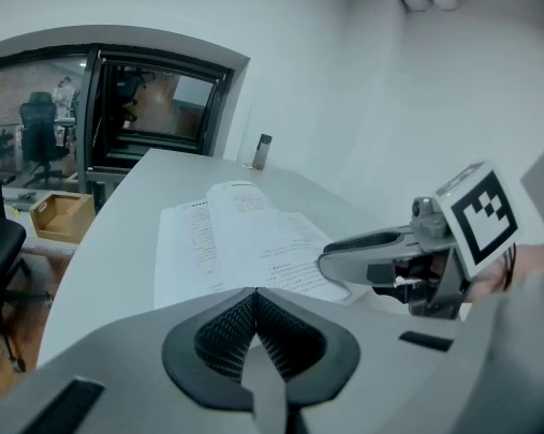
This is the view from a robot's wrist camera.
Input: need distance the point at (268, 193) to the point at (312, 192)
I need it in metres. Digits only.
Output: 0.320
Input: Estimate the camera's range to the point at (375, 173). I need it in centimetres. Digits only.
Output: 81.6
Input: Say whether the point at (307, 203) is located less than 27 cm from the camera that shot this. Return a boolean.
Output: False
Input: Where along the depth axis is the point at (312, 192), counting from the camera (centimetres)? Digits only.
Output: 77.4
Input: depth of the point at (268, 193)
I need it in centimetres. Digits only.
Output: 53.4
